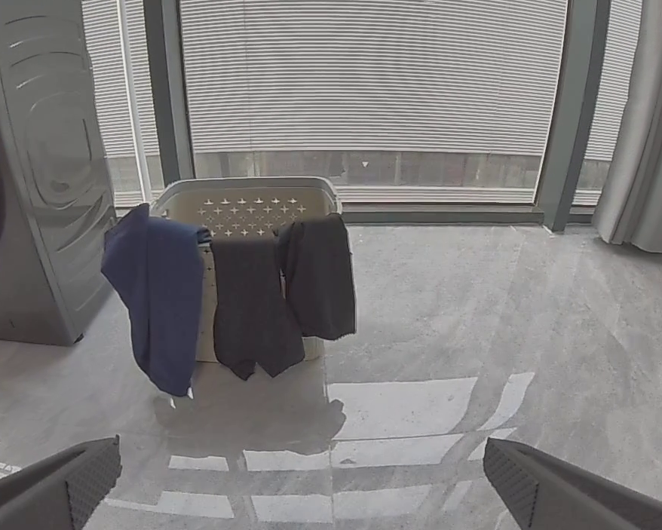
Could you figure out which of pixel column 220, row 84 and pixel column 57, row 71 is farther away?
pixel column 220, row 84
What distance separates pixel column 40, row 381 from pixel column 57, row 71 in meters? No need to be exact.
0.72 metres
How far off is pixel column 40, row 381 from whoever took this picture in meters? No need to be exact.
0.74 metres
